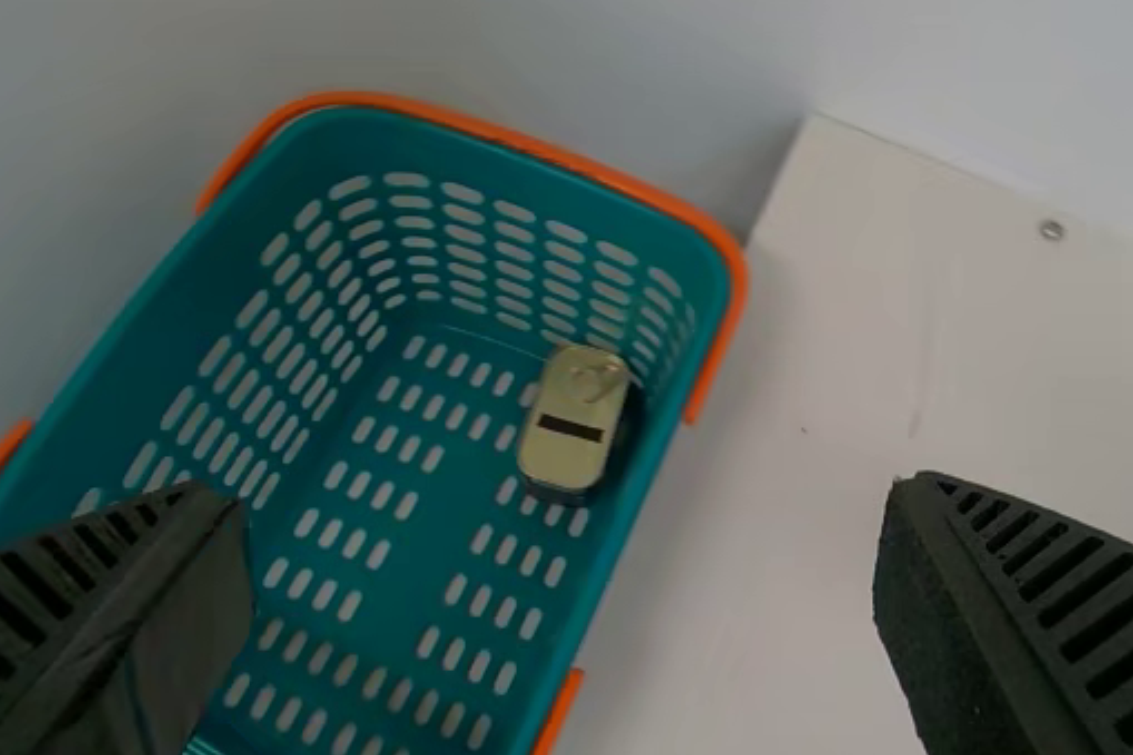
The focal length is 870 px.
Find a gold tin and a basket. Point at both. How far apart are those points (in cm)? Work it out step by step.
Gold tin: pixel (575, 422), depth ≈ 56.2 cm
Basket: pixel (234, 281), depth ≈ 44.0 cm
Offset across the image ≈ 18.1 cm
Depth offset = 56.2 - 44.0 = 12.2 cm
Distance = √(offset across the image² + depth offset²) = √(18.1² + 12.2²) = 21.8 cm
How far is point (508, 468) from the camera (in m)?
0.566
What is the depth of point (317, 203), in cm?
47.6
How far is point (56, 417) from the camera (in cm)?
36.5
